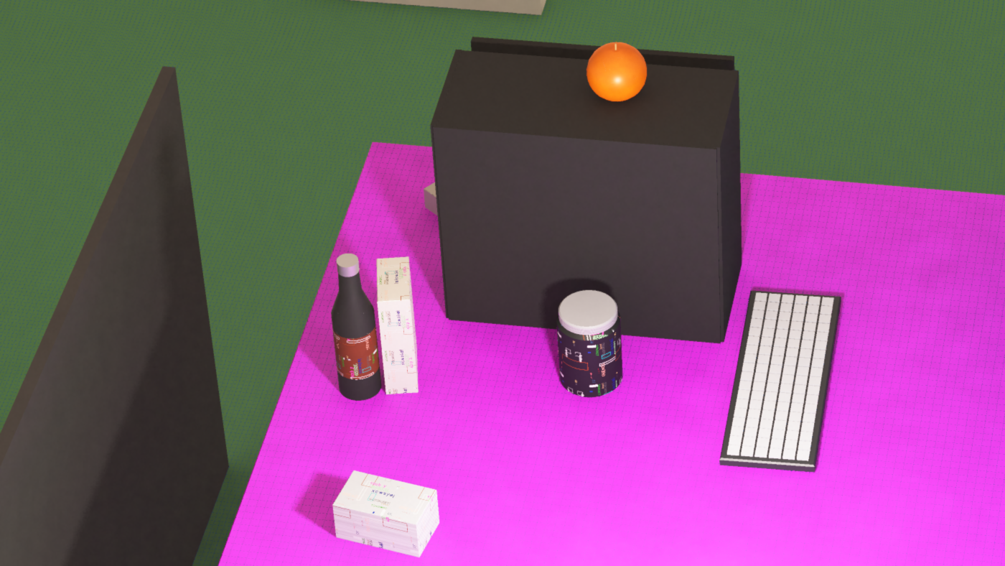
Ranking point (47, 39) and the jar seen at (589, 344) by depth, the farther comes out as point (47, 39).
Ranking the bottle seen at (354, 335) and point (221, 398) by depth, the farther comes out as point (221, 398).
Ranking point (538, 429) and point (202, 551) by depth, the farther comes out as point (202, 551).
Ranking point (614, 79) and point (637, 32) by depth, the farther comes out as point (637, 32).
